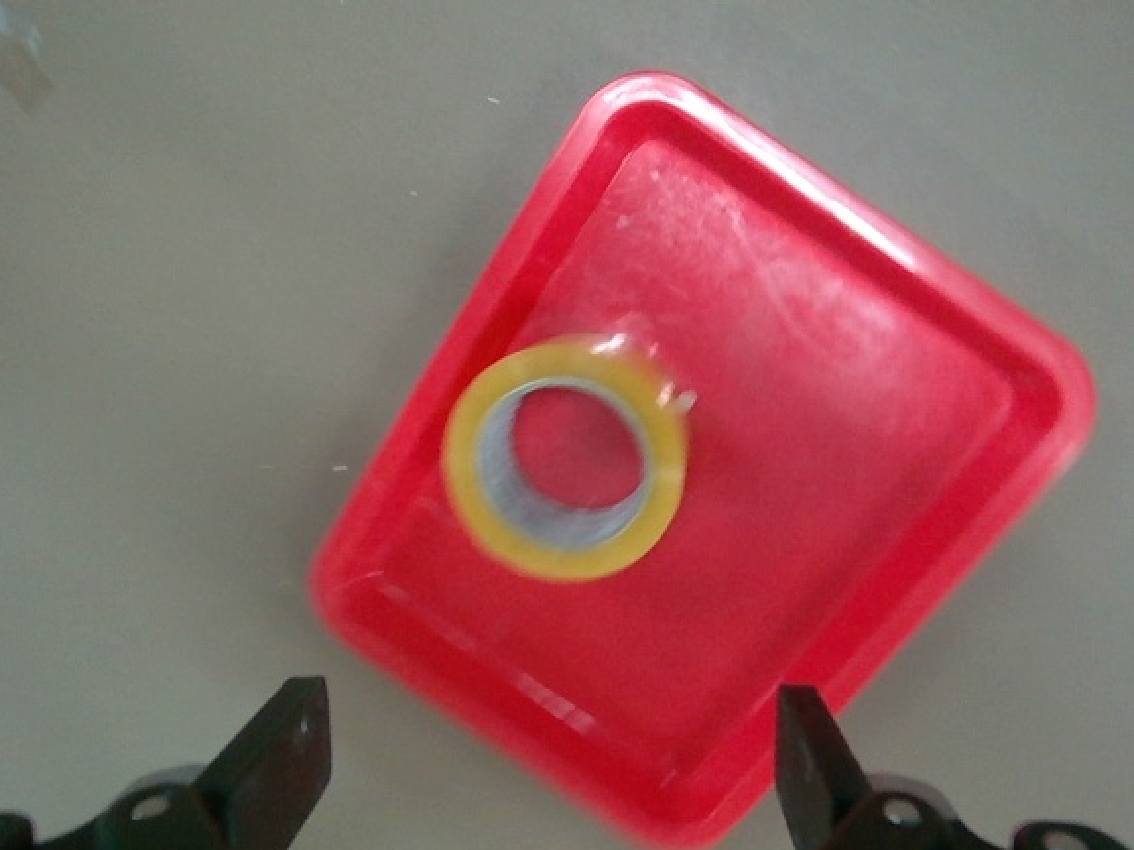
**Which would you need a bigger bag to carry, the plain red tray at pixel [886, 412] or the tape?
A) the plain red tray B) the tape**
A) the plain red tray

**Which border of the image, right or left, is nearer to the plain red tray at pixel [886, 412]?
A) right B) left**
A) right

**Suppose the image is cut down the middle and the two halves trade places. Would the part of the plain red tray at pixel [886, 412] then sit in the right-hand half?
A) no B) yes**
A) no

**Is the arm less likely to bump nearby things while moving the tape than while moving the plain red tray at pixel [886, 412]?
A) yes B) no**
A) yes

